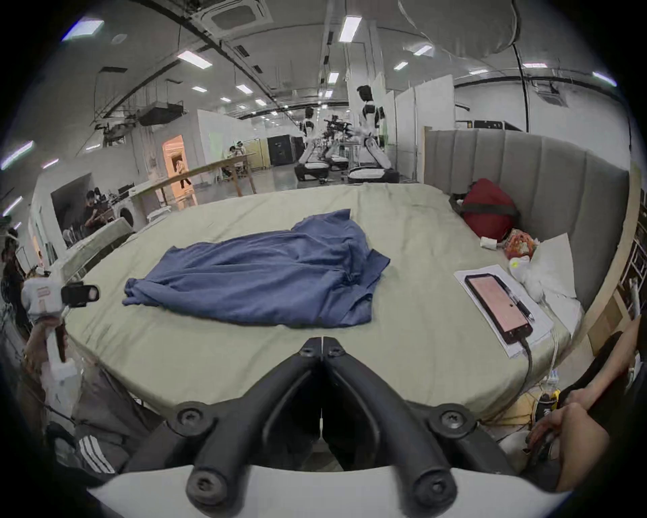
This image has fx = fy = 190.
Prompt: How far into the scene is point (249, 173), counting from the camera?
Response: 226.1 centimetres.

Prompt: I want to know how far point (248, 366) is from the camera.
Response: 21.5 centimetres.

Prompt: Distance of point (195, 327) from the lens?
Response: 26.7 centimetres.

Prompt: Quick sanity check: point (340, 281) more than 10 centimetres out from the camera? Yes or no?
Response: Yes.

